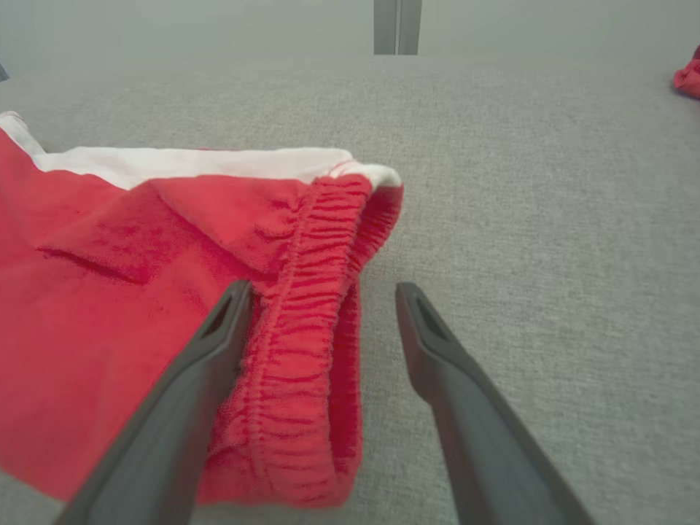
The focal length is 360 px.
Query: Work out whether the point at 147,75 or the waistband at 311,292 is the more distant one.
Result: point at 147,75
